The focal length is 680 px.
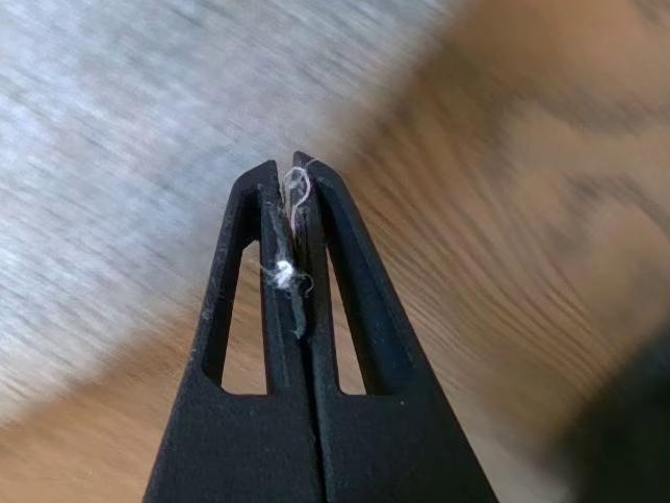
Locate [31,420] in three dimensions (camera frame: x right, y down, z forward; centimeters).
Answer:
(-11.6, 6.5, 24.7)

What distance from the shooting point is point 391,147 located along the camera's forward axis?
0.737 ft

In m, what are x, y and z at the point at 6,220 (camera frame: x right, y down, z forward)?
(-0.085, -0.008, 0.165)

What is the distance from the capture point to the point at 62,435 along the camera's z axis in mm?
262

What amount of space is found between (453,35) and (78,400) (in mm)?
184

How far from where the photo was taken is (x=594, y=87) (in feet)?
0.834

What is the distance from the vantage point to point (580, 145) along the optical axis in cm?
27.2

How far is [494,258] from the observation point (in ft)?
0.972

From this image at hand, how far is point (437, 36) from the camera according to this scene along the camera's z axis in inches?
8.01

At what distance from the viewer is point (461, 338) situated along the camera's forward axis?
0.328 metres

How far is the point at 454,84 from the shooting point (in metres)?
0.220

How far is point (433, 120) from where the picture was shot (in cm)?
22.6

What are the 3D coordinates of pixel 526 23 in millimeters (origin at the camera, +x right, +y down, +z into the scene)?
(59, -71, 220)

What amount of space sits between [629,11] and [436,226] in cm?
9.6
